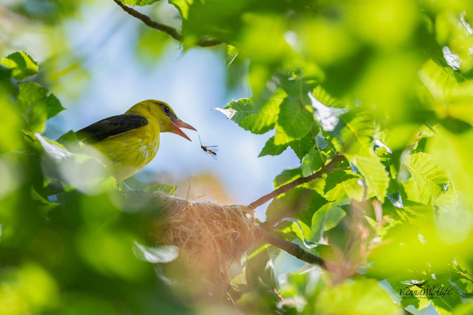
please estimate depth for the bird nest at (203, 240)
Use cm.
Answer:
Around 28.7 cm
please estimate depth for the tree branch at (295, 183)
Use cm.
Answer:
Around 28.9 cm
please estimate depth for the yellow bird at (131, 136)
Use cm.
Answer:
Around 37.4 cm
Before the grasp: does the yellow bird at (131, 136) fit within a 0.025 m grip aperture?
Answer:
No
